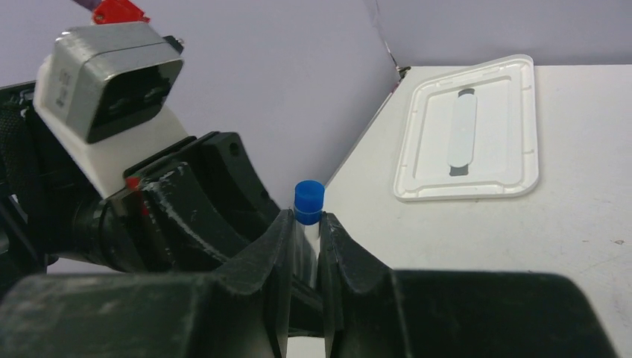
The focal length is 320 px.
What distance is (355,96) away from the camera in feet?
2.474

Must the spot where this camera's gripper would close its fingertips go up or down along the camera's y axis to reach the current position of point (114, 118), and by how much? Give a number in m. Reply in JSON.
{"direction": "up", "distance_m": 0.044}

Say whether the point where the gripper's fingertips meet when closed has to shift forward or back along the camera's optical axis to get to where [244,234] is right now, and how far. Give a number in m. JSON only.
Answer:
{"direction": "forward", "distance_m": 0.028}

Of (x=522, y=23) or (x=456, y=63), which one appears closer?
(x=522, y=23)

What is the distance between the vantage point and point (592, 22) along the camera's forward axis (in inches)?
18.29

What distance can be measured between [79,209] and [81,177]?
20 millimetres

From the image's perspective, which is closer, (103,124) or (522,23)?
(103,124)

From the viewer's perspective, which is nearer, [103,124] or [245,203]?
[103,124]

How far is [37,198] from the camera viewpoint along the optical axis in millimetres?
184

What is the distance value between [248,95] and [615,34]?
57.0 centimetres

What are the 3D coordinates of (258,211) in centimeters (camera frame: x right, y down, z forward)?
(-3.0, 1.8, 17.5)

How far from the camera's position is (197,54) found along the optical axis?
0.519m

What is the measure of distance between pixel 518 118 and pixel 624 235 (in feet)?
0.738

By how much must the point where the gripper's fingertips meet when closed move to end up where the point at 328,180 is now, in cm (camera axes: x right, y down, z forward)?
(3.7, -1.3, 61.2)

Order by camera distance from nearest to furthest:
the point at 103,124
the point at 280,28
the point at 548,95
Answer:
1. the point at 103,124
2. the point at 548,95
3. the point at 280,28

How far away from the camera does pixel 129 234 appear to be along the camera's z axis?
149 mm

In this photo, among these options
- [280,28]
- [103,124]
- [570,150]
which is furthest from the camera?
[280,28]

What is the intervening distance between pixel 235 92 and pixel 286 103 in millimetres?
110

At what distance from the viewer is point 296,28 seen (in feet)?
2.021

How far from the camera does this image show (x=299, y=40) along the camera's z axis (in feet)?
2.056

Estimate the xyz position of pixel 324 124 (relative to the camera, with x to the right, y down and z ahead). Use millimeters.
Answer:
(24, -120, 717)

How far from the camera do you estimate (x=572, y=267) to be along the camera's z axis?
36.9 cm

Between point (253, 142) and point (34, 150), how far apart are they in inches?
17.71

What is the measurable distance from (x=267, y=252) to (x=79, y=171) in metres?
0.155

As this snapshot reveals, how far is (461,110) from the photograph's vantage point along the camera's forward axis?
59.5 centimetres

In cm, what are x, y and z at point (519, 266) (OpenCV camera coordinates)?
(25.7, 11.0, 39.9)

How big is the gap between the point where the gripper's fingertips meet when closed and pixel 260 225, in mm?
37
